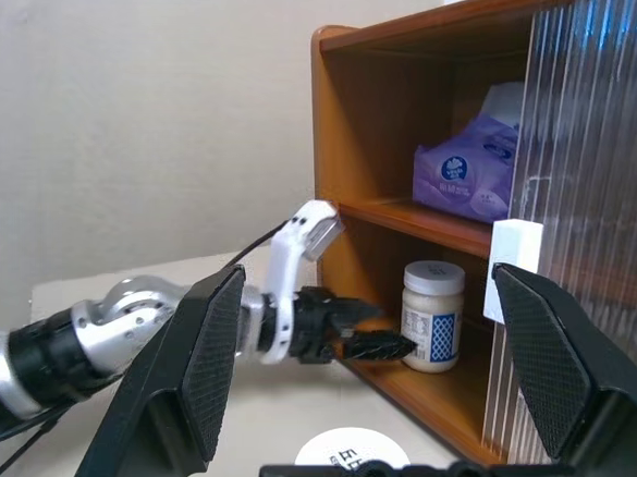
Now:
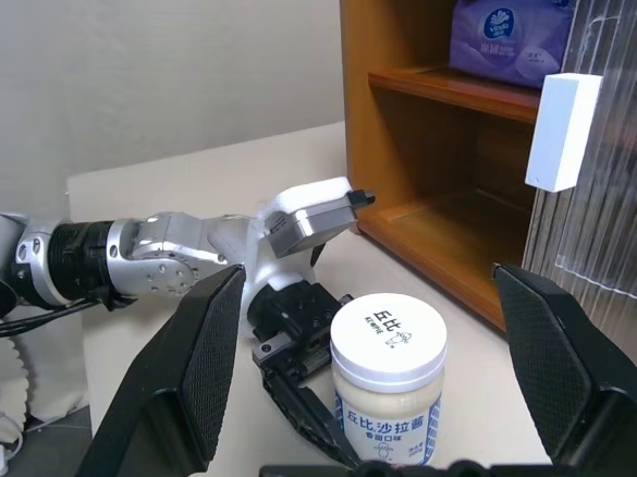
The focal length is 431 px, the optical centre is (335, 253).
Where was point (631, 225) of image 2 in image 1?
hidden
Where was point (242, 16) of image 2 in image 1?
[226, 141]
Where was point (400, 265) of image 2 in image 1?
[369, 386]
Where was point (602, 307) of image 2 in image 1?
hidden
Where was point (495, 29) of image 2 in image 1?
[452, 173]
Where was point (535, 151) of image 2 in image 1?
[490, 286]
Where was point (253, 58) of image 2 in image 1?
[233, 177]
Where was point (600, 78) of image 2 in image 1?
[541, 226]
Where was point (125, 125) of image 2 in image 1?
[103, 234]
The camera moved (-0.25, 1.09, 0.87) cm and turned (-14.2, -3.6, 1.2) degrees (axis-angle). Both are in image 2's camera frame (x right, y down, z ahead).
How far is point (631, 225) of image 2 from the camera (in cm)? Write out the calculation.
In image 1: hidden, so can't triangulate
Estimated depth ≈ 21.7 cm
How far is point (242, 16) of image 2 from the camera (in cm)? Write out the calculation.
In image 1: (226, 141)
Lens distortion: small
Corrected for the turn = (226, 141) rotated by (14.2, 3.6, -1.2) degrees = (241, 21)
Parallax in y = 21 − 16 = 5 px, too small to triangulate
Estimated depth ≈ 84.7 cm
